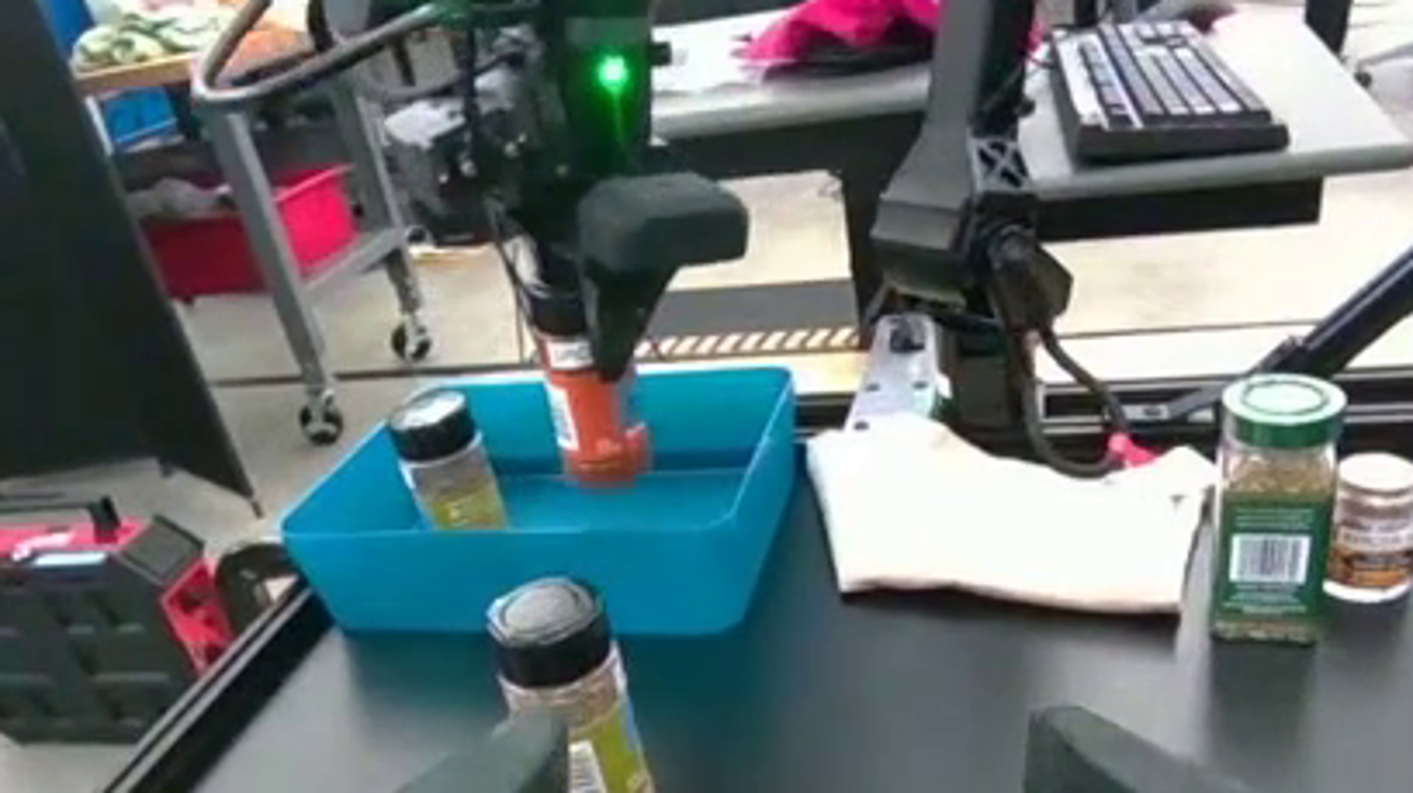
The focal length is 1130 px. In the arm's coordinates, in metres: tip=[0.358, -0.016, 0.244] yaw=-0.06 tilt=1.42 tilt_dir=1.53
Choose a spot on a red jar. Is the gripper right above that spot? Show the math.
Red jar: pixel (593, 417)
Going straight down, the gripper lands: below the image
Error right in the image ~ -0.082 m
Error up in the image ~ 0.423 m
Image right, in the arm's axes = (cos(yaw), sin(yaw)) = (cos(-0.06), sin(-0.06)) = (0.998, -0.060)
Image up, in the arm's axes = (-sin(yaw), cos(yaw)) = (0.060, 0.998)
Move = error right * image right + error up * image up = -0.082 * (0.998, -0.060) + 0.423 * (0.060, 0.998) = (-0.056, 0.427) m
New position = tip + move = (0.358, -0.016) + (-0.056, 0.427) = (0.302, 0.411) m
Distance to move = sqrt((-0.056)**2 + 0.427**2) = 0.431 m
Lined up (within 0.02 m)? 0.431 >= 0.02, so no
